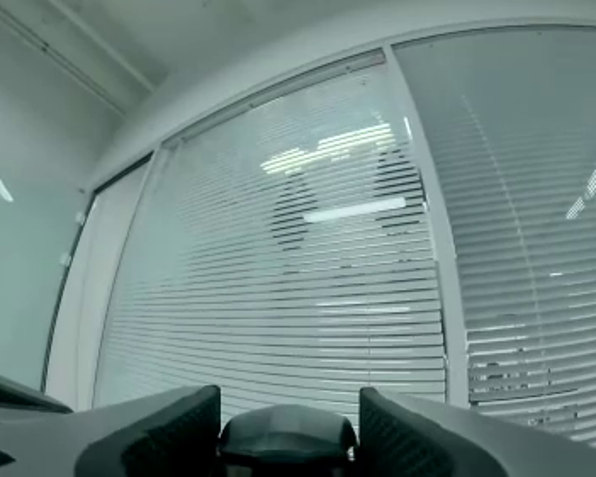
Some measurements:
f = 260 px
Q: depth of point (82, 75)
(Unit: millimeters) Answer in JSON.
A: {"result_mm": 1850}
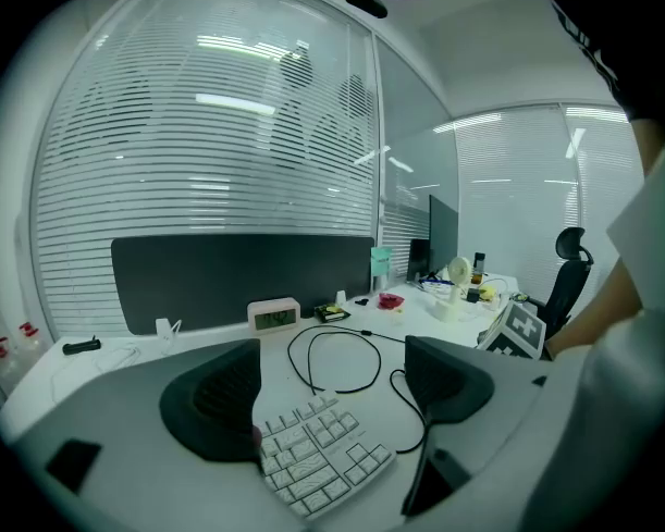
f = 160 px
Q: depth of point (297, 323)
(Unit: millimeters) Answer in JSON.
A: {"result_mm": 454}
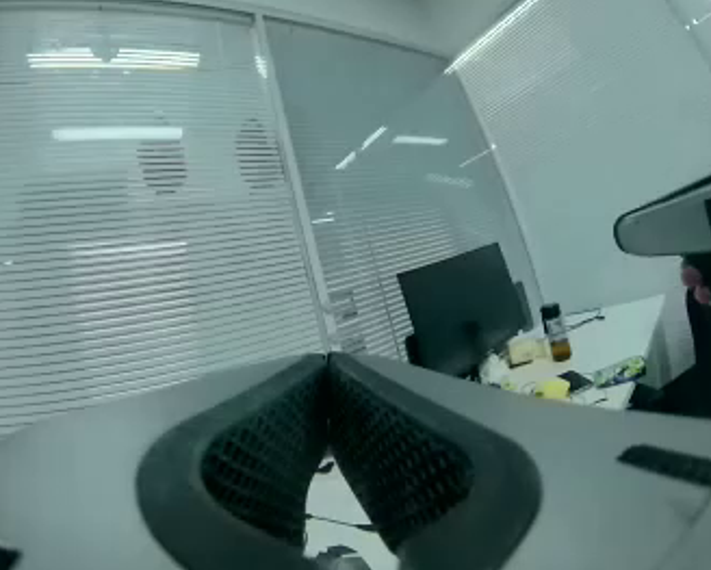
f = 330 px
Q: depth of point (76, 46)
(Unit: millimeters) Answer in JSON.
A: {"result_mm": 718}
